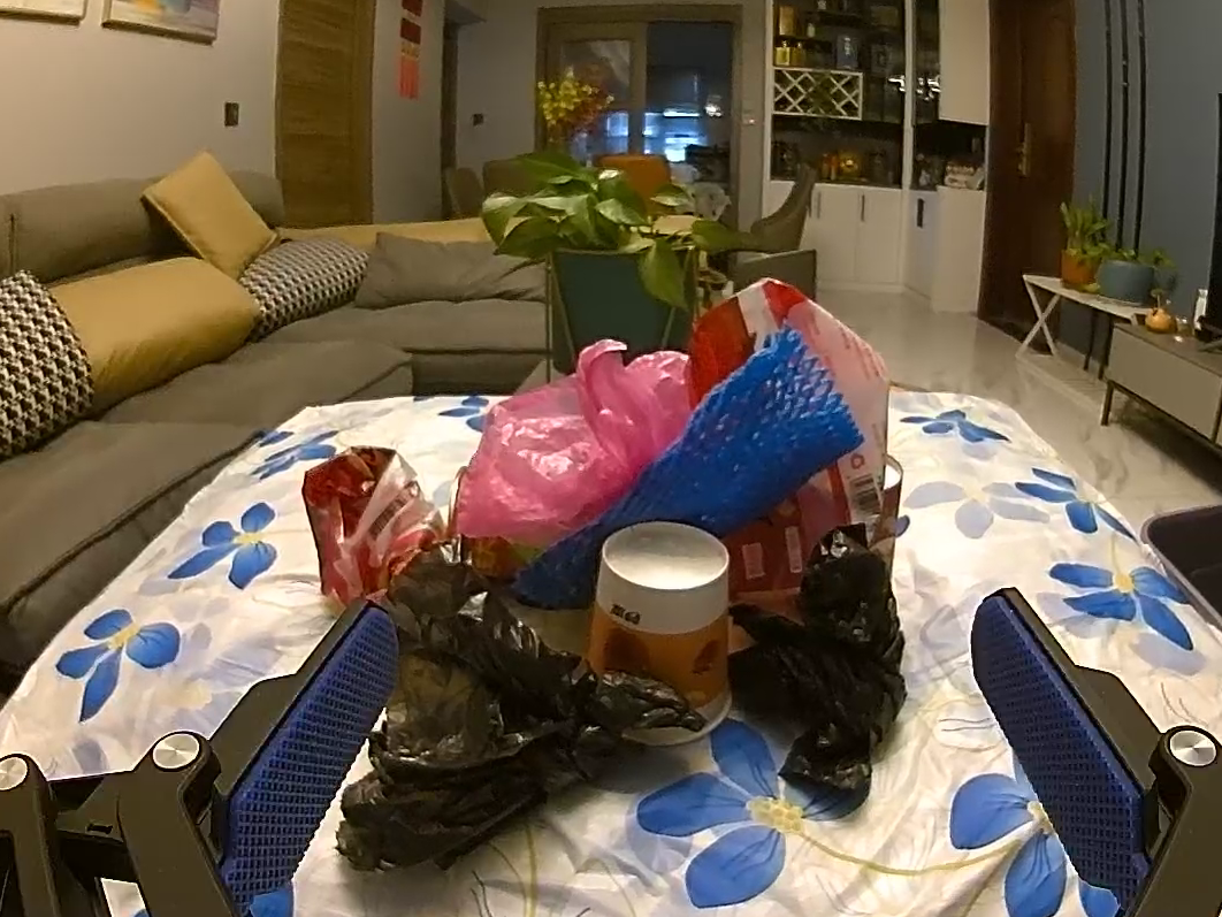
- If the camera were focused on the upturned paper cup, would switching to the potted plant mean focusing farther away?
Options: no | yes
- yes
- Sweeping upward from the bottom border of the picture, would the upturned paper cup be reached before the potted plant?
Options: yes | no
- yes
- Suppose scene points in front of the lens get negative z values. Which object's z is the minimum of the two, the potted plant or the upturned paper cup?
Options: the potted plant | the upturned paper cup
- the potted plant
